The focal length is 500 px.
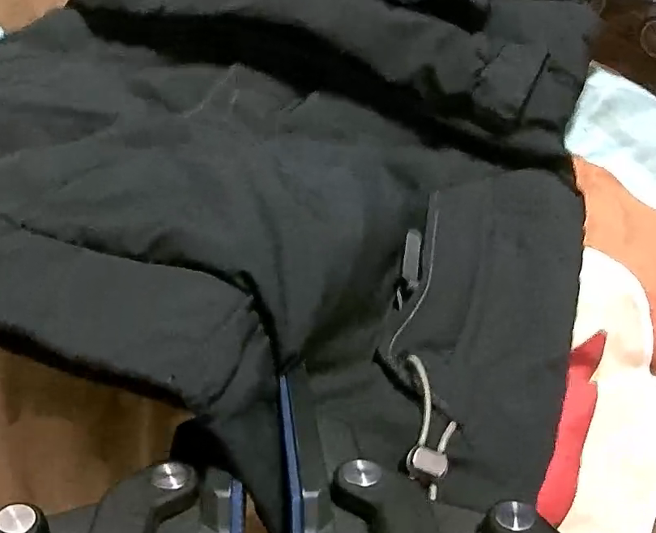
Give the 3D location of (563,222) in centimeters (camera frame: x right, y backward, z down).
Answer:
(14.2, -27.4, -2.5)

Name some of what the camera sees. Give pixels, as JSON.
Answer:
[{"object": "jacket", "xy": [227, 140]}, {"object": "cord toggle", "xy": [429, 456]}]

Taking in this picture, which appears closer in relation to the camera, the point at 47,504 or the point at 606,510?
the point at 47,504

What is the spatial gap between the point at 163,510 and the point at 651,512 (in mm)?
318

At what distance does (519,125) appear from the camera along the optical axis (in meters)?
0.31

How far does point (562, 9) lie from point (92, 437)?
1.686 feet

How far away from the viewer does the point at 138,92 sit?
0.28m

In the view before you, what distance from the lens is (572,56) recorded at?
0.37m

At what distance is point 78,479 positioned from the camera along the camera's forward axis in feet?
0.71

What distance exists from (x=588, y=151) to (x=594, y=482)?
0.968 feet

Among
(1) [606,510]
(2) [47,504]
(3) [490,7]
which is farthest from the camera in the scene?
(3) [490,7]

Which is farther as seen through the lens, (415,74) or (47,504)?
(415,74)

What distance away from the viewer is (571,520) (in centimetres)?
24.3

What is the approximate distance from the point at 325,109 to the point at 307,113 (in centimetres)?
1.3

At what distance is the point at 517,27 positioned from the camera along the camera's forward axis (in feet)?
1.20

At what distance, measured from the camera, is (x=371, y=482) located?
7.4cm

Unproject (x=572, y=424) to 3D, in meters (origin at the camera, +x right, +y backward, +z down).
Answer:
(0.146, -0.259, 0.093)

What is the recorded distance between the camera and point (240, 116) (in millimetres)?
284
